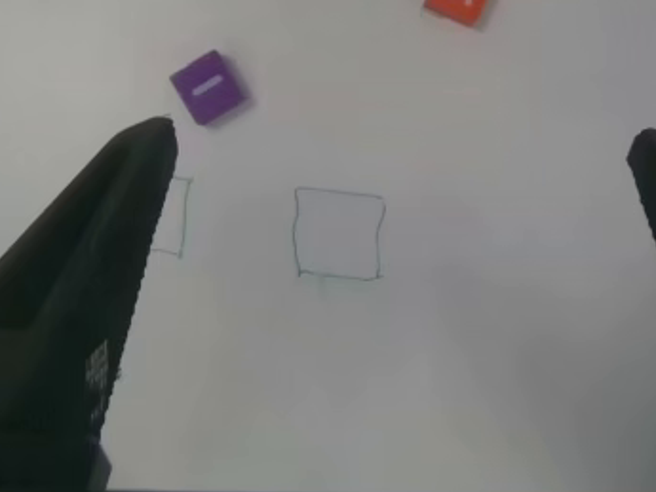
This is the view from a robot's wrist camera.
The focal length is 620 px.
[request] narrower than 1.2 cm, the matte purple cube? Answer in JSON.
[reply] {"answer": false}
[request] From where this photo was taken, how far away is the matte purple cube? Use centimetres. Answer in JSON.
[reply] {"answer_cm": 33.0}
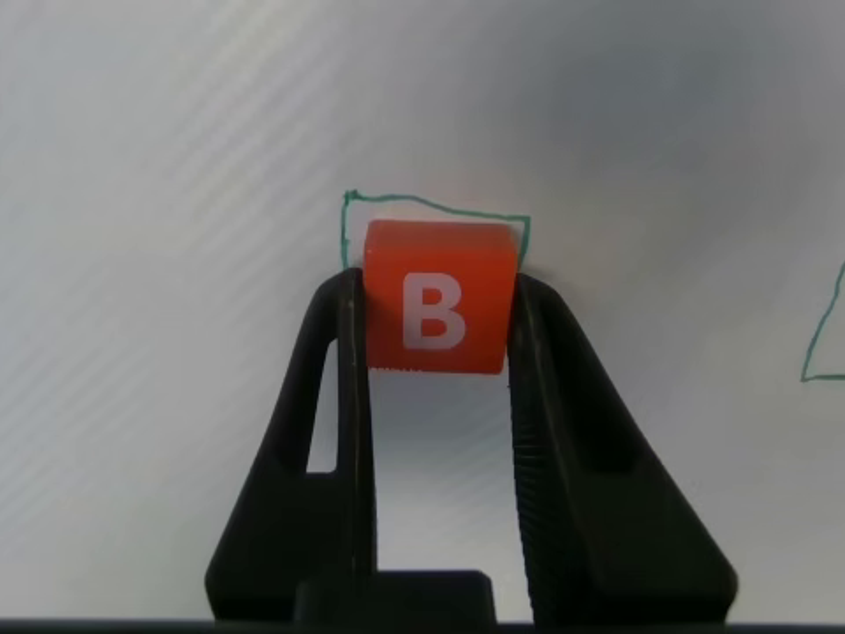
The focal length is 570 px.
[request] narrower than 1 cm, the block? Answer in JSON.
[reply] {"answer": false}
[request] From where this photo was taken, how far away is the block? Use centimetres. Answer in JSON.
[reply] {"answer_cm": 10.9}
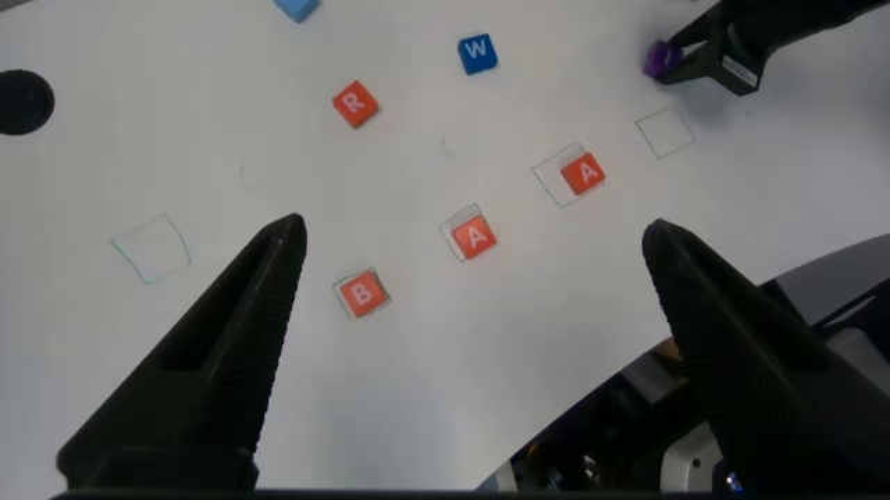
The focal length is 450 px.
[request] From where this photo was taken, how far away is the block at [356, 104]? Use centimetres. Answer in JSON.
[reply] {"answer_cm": 40.4}
